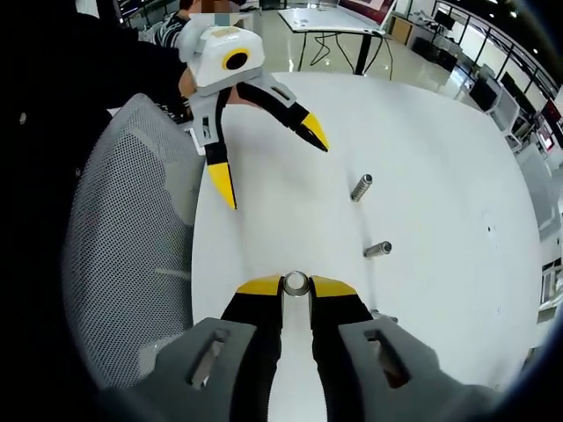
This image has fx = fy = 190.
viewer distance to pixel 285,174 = 29 centimetres
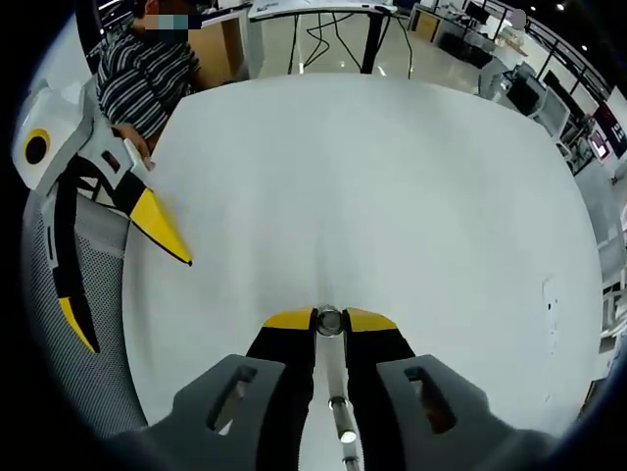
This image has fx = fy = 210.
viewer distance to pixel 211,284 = 17 centimetres
